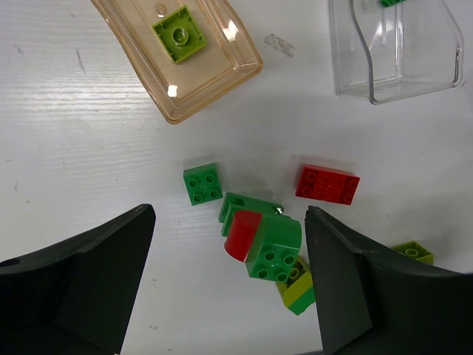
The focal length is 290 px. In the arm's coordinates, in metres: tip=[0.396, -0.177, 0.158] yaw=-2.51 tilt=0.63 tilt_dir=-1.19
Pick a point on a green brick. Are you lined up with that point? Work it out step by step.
Green brick: at (201, 179)
Where the gripper would land if it went straight down: (205, 157)
Error right in the picture ≈ -0.006 m
Error up in the picture ≈ -0.018 m
Picture right, in the arm's axes = (cos(yaw), sin(yaw)) = (cos(-2.51), sin(-2.51)) = (-0.807, -0.590)
Picture up, in the arm's axes = (-sin(yaw), cos(yaw)) = (0.590, -0.807)
Move = error right × picture right + error up × picture up = -0.006 × (-0.807, -0.590) + (-0.018) × (0.590, -0.807) = (-0.006, 0.018) m
Target = tip + move = (0.396, -0.177) + (-0.006, 0.018) = (0.390, -0.159) m
Distance to move = √((-0.006)² + 0.018²) = 0.019 m
Lined up (within 0.02 m)? 0.019 < 0.02, so yes
